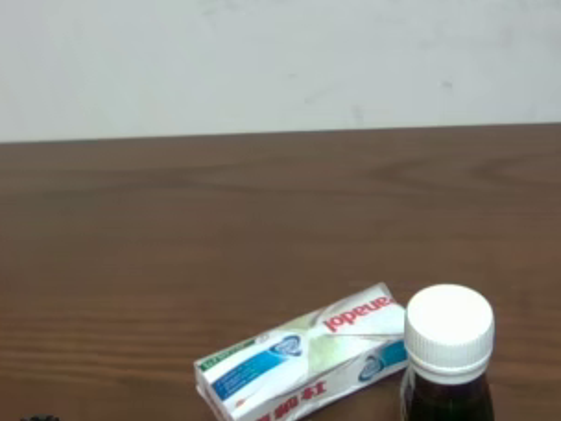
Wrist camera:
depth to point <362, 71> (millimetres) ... 592
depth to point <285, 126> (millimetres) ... 639
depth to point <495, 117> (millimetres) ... 589
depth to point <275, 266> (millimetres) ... 430
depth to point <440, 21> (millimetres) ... 553
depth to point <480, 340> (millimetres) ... 185
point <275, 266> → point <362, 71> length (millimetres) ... 255
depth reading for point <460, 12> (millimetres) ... 545
